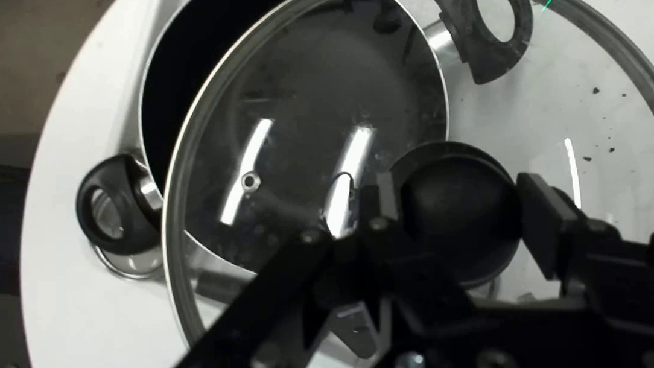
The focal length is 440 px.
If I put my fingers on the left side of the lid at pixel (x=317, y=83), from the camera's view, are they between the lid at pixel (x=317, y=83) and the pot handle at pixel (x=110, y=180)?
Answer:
yes
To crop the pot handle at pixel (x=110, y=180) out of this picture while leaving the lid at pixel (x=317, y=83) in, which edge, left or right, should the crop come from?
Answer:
left
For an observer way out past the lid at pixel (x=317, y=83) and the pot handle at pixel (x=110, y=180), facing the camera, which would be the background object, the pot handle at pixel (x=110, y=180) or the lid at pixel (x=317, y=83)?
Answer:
the lid
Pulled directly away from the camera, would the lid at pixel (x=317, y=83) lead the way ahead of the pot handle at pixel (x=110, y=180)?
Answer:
no
